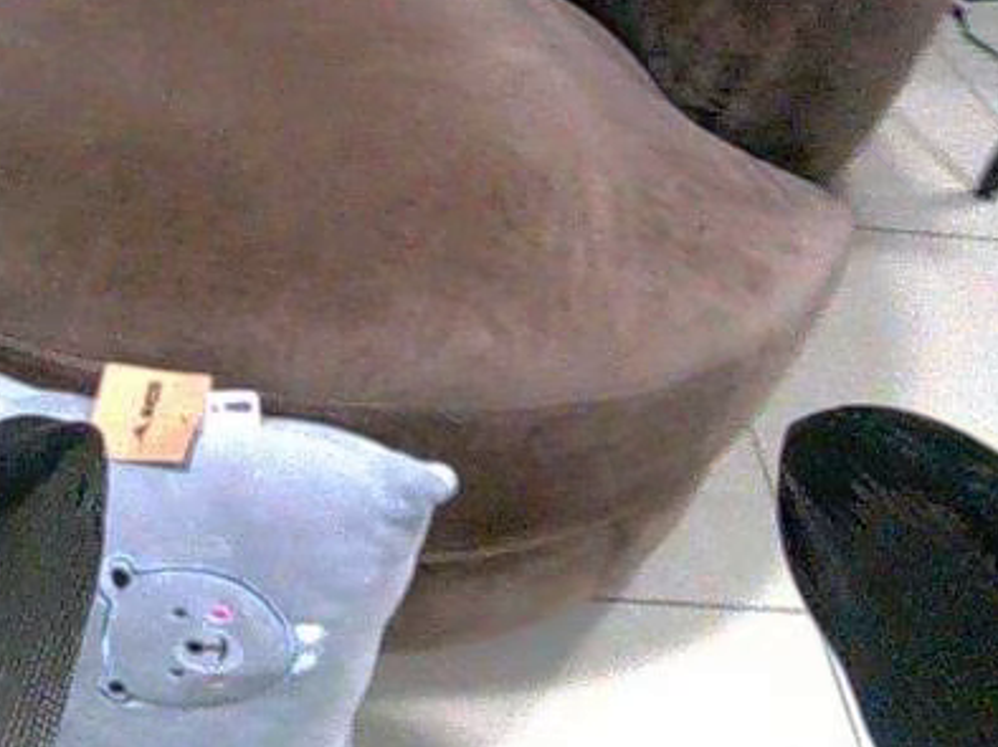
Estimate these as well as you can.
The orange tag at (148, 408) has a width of 2in.
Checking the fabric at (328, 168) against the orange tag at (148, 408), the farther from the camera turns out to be the fabric.
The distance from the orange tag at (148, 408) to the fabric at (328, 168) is 8in.
